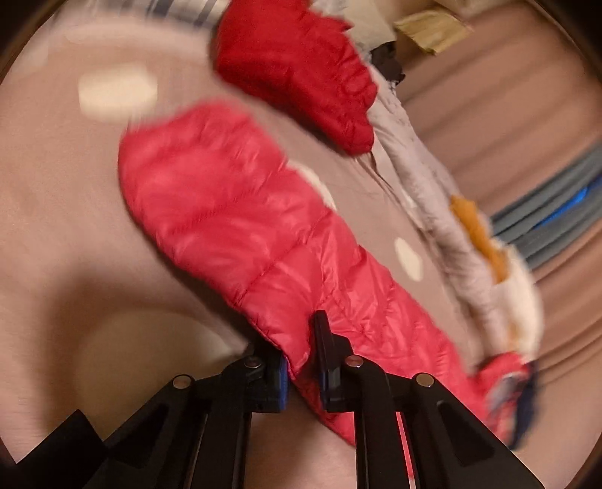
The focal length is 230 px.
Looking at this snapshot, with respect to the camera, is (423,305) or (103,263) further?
(423,305)

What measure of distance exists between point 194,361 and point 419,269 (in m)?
0.310

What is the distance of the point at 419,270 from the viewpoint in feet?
0.991

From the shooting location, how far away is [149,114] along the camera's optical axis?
0.371 feet

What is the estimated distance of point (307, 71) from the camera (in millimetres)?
198

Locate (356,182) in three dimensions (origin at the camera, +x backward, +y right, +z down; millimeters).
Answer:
(-283, 73, -98)

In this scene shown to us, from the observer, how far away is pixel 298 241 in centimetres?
12.4

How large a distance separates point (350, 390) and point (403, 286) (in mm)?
203

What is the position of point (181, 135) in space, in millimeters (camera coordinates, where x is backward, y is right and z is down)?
(-111, -70, -73)

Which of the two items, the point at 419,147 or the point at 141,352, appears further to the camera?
the point at 419,147

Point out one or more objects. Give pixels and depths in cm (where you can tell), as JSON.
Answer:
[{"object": "folded darker red puffer jacket", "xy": [294, 64], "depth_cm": 18.4}, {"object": "curtain", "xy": [508, 124]}, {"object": "brown polka-dot blanket", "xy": [57, 226]}, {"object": "grey garment", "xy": [421, 162]}]

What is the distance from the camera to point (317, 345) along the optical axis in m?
0.089

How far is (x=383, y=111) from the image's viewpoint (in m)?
0.507

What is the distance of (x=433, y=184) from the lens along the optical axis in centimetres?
56.5

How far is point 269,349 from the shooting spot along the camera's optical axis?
0.089m

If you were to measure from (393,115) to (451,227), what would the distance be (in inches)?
16.43

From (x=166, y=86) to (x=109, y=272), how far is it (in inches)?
6.67

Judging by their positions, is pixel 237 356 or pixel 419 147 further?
pixel 419 147
